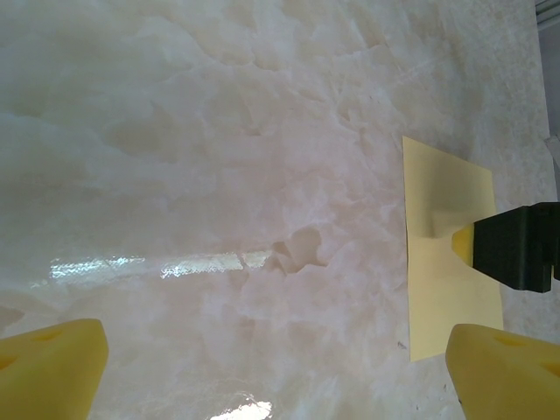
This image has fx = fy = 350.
(1) In this picture, how far from the camera is the sheet located at (446, 288) (inches)? Roughly is fine. Spell it out.
Solution: Thirteen inches.
(2) In this picture, how far from the camera is the spot at pixel (426, 276) (inches)? Roughly is fine. Spell it out.
Solution: Twelve inches.
(3) In this picture, how far from the camera is the spot at pixel (329, 320) (inches)? Roughly is fine. Spell it out.
Solution: Nine inches.
